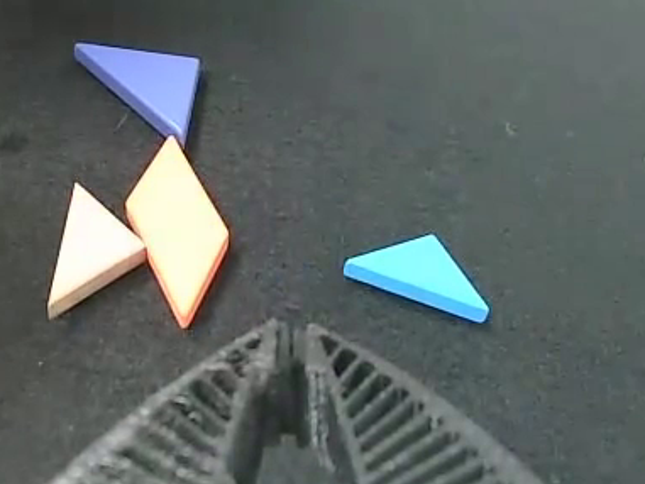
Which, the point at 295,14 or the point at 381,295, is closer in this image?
the point at 381,295

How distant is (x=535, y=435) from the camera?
0.752 feet

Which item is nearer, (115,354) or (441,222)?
(115,354)

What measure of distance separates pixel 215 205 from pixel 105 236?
0.132 ft

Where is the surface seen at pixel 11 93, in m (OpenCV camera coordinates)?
(-0.114, -0.055, 0.286)

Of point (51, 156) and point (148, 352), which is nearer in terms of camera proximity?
point (148, 352)

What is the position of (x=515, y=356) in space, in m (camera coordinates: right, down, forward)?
(0.062, 0.037, 0.247)

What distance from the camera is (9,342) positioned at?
220 millimetres

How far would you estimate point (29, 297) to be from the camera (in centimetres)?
23.0

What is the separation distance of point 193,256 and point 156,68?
0.095 metres

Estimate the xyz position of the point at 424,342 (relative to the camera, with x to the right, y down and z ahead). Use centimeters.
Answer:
(3.2, 3.2, 24.3)

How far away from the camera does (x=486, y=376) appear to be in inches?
9.44

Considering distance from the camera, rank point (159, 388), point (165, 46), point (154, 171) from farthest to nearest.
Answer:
1. point (165, 46)
2. point (154, 171)
3. point (159, 388)

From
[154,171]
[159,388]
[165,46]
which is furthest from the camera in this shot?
[165,46]

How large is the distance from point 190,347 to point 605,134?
0.212m

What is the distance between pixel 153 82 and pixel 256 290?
10.3cm

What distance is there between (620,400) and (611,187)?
0.103 meters

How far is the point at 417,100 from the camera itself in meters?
0.327

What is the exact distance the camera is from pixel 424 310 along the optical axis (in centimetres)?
25.2

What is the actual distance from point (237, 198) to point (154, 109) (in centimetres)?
4.9

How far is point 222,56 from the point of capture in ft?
1.067

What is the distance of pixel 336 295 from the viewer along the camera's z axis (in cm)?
24.6

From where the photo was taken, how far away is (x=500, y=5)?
390 millimetres
